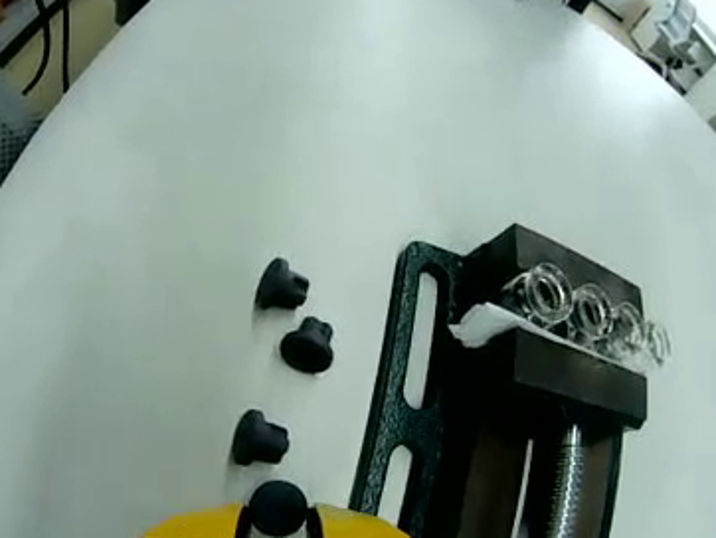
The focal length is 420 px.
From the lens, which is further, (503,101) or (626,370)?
(503,101)

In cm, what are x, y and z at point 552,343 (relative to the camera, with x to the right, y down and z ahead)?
(6.6, 2.3, 12.7)

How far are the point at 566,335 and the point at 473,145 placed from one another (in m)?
0.128

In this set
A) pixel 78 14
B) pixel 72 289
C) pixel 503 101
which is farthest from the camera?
pixel 78 14

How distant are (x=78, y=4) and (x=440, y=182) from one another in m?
1.854

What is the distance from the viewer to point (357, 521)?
90 mm

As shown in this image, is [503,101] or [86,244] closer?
[86,244]

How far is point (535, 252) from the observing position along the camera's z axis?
143mm

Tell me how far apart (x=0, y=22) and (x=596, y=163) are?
5.764 feet

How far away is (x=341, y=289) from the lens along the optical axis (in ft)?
0.525

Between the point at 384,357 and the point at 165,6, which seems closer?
the point at 384,357

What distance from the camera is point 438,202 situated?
7.64 inches

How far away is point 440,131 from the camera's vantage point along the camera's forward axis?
21.8cm

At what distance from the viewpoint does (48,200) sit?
138mm

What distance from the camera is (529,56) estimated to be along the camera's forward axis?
30.7cm

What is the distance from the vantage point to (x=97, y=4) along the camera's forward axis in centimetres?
120.2

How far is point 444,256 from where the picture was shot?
17.7cm

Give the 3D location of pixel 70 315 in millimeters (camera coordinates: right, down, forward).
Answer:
(-102, 15, 124)

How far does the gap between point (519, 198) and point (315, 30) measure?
0.511 feet

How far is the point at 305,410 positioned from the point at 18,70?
1595 millimetres

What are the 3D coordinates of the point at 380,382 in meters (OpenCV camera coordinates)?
(0.009, 0.041, 0.148)

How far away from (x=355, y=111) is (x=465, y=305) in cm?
11.3

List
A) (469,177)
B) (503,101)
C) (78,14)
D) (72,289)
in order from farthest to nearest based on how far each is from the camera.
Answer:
(78,14), (503,101), (469,177), (72,289)
